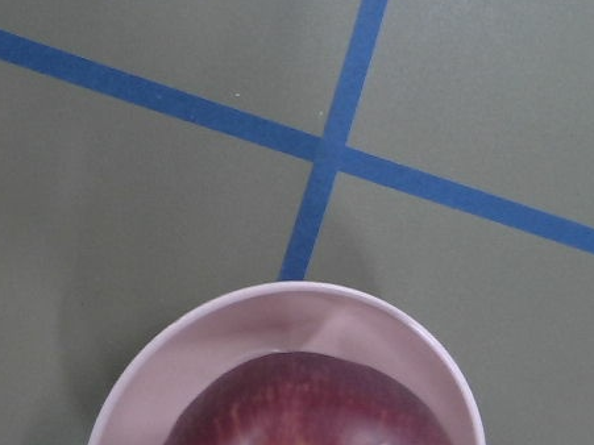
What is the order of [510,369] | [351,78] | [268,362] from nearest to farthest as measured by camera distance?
[268,362]
[351,78]
[510,369]

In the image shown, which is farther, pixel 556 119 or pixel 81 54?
pixel 556 119

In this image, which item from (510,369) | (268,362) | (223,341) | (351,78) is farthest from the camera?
(510,369)

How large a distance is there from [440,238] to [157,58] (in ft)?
0.423

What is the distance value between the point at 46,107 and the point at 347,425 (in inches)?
5.80

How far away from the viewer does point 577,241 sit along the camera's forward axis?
0.256 meters

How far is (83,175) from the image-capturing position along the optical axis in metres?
0.217

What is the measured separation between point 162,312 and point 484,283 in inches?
5.00

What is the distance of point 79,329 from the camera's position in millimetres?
221

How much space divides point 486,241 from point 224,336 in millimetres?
112

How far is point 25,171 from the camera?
0.699ft

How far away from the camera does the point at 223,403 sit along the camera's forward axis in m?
0.182

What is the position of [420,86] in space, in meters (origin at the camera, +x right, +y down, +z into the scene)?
(0.048, -0.053, 0.238)

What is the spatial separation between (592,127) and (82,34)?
0.202m

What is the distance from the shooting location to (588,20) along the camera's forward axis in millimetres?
249

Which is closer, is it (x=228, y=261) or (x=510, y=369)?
(x=228, y=261)

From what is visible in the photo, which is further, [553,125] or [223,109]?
[553,125]

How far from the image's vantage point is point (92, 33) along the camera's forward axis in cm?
21.4

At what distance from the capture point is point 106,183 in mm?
219

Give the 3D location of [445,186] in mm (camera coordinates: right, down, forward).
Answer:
(58, -14, 244)

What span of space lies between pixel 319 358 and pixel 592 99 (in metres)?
0.157

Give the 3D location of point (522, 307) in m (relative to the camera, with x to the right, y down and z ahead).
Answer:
(0.091, 0.034, 0.254)

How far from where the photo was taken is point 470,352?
0.825 feet
